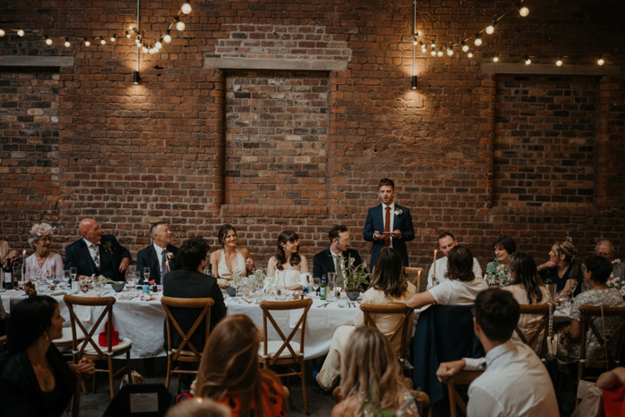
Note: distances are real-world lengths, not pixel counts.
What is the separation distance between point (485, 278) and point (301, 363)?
94.2 inches

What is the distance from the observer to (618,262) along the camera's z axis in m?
5.04

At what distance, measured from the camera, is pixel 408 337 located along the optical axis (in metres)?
3.74

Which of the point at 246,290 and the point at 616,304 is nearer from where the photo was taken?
the point at 616,304

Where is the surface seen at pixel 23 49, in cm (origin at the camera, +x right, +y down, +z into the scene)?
(-371, -204, 623)

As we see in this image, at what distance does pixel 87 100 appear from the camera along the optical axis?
619cm

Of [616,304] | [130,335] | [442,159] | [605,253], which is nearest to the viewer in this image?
[616,304]

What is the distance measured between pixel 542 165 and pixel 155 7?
5.42 m

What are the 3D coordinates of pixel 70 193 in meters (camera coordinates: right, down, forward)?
(-3.13, -0.20, 6.27)

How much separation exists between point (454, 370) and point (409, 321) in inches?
43.3

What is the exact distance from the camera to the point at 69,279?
4758mm

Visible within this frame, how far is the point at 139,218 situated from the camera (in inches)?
248

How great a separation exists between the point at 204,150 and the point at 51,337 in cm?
405

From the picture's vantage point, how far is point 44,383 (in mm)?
2402

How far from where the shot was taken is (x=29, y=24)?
6184mm

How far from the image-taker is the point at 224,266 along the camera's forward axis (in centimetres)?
541

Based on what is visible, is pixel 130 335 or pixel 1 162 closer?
pixel 130 335

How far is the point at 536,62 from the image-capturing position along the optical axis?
6.30 meters

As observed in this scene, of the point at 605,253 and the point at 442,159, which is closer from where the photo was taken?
the point at 605,253

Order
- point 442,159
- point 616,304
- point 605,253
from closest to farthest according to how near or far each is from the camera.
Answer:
point 616,304
point 605,253
point 442,159

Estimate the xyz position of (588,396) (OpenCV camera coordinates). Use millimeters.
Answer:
(1574, 1068, 2766)

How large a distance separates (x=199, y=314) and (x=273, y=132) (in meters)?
3.29

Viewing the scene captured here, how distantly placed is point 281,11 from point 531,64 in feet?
10.8
